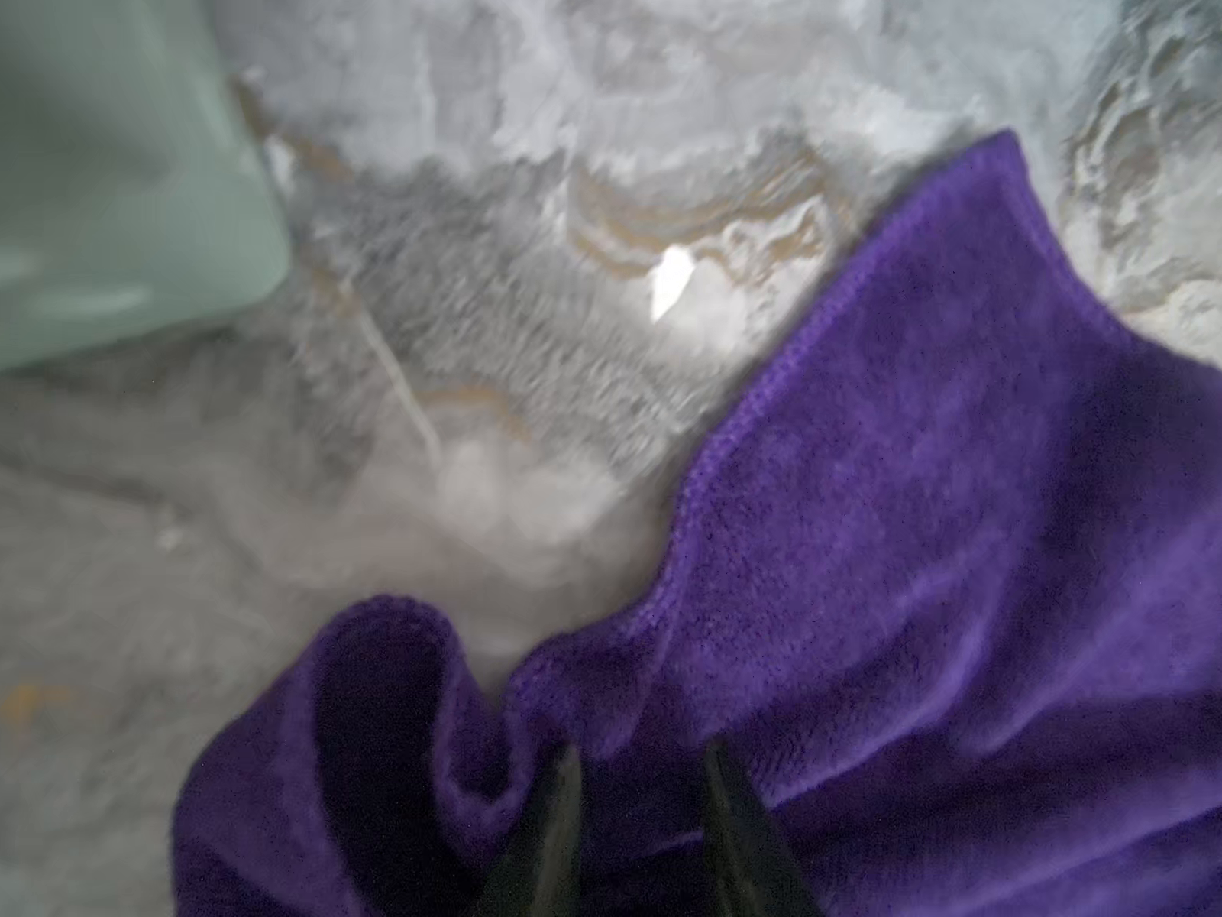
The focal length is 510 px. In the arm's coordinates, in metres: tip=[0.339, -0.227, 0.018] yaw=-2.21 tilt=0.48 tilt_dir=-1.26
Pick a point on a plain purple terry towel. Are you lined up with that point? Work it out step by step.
Plain purple terry towel: pixel (1039, 698)
Where the gripper would land: (630, 760)
Offset right in the image ≈ 0.092 m
Offset up in the image ≈ 0.001 m
Image right, in the arm's axes = (cos(yaw), sin(yaw)) = (cos(-2.21), sin(-2.21)) = (-0.597, -0.803)
Image up, in the arm's axes = (-sin(yaw), cos(yaw)) = (0.803, -0.597)
Move = offset right × image right + offset up × image up = 0.092 × (-0.597, -0.803) + 0.001 × (0.803, -0.597) = (-0.054, -0.074) m
Target = tip + move = (0.339, -0.227) + (-0.054, -0.074) = (0.285, -0.301) m
Distance to move = √((-0.054)² + (-0.074)²) = 0.092 m
Lined up (within 0.02 m)? 0.092 ≥ 0.02, so no
